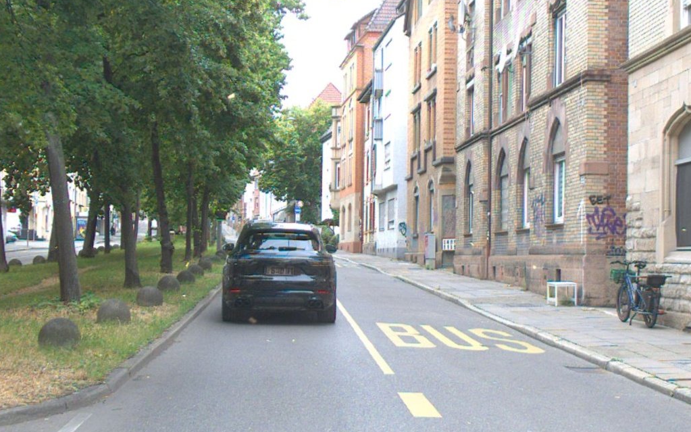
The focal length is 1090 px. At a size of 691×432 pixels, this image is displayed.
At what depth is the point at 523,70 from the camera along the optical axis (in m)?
32.5

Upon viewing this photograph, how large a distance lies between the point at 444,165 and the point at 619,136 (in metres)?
20.2

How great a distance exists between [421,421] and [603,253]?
53.2ft

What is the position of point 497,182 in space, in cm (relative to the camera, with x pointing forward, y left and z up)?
(3535, -491, 105)

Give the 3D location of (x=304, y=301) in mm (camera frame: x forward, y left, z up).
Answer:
(17667, 669, -1326)

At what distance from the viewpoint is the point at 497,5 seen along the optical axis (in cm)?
3581

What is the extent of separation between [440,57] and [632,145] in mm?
24977

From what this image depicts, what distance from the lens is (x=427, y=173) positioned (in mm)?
48476

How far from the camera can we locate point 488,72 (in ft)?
119

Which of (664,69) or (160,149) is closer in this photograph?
(664,69)

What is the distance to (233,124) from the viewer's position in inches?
1099

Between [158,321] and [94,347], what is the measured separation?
317 cm

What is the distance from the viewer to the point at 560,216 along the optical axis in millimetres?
27527

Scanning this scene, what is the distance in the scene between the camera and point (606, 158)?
2438 centimetres

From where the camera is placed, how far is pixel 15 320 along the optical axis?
1526 cm

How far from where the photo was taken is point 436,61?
156 feet

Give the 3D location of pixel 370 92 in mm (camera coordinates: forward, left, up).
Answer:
(70255, -1598, 7549)

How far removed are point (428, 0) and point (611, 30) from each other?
25.2 meters

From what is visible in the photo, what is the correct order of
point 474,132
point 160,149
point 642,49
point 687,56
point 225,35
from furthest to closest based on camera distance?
point 474,132
point 160,149
point 225,35
point 642,49
point 687,56

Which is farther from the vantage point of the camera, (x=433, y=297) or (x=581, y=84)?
(x=433, y=297)

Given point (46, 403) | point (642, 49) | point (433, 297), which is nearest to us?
point (46, 403)

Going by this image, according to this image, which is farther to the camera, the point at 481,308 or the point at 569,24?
the point at 569,24

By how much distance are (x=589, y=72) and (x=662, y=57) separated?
484 cm
